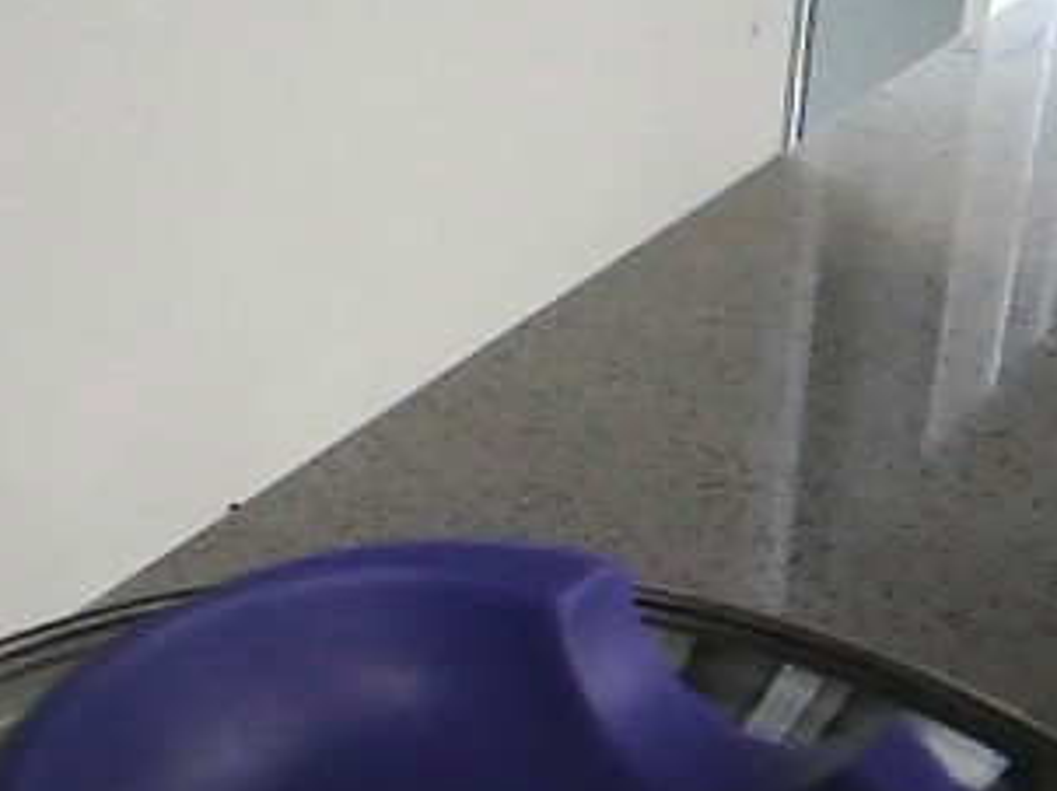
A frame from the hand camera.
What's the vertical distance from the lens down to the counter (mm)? 298 millimetres
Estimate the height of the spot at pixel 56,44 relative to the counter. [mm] 156 millimetres
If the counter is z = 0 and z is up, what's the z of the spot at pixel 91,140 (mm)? 129 millimetres
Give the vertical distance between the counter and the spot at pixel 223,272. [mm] 76 millimetres
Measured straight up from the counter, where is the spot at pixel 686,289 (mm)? 0 millimetres
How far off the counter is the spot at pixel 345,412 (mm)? 0 millimetres
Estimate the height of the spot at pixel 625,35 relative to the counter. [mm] 87 millimetres
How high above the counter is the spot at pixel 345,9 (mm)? 138 millimetres
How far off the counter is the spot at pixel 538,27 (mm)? 106 millimetres
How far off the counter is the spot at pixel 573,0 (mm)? 110 millimetres
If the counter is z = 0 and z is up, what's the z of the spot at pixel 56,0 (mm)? 167 millimetres
